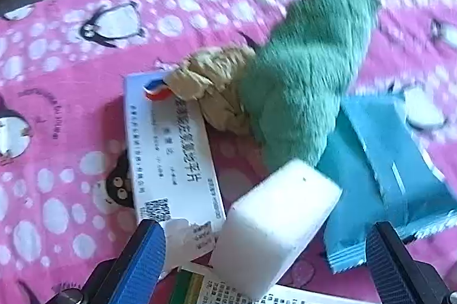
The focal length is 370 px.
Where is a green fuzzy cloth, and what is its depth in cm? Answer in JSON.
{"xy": [291, 88], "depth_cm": 17.7}
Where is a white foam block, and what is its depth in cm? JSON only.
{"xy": [271, 224], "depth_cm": 13.9}
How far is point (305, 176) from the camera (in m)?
0.17
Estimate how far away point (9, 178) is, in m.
0.19
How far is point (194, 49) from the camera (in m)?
0.26
